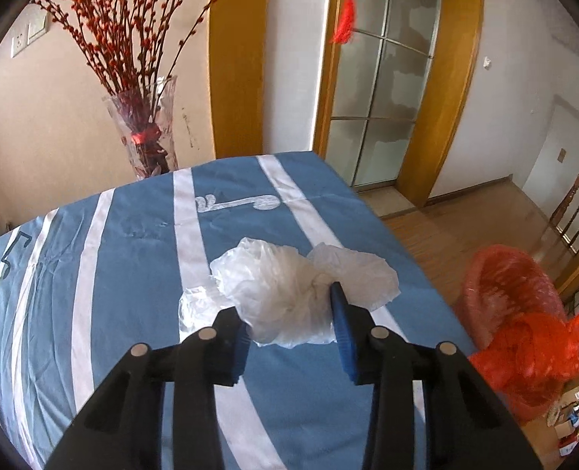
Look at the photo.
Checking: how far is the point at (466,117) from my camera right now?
about 41.2 in
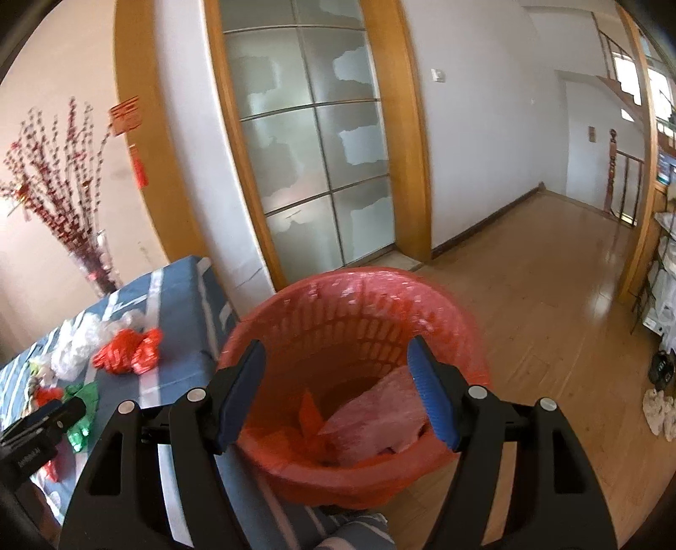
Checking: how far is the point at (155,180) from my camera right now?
about 26.8 in
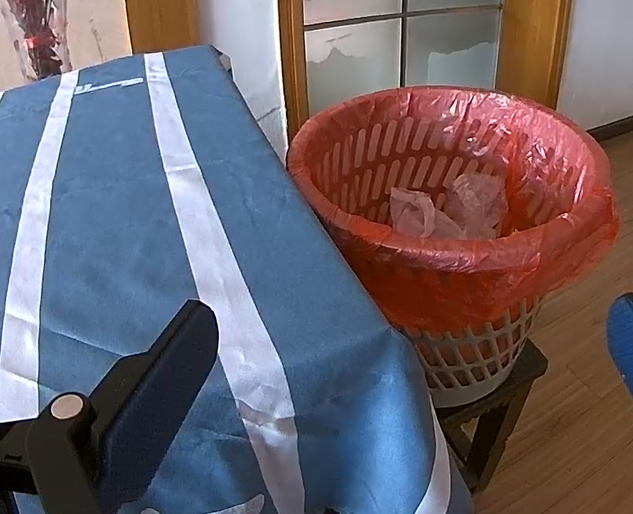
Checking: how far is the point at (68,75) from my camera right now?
about 23.7 in
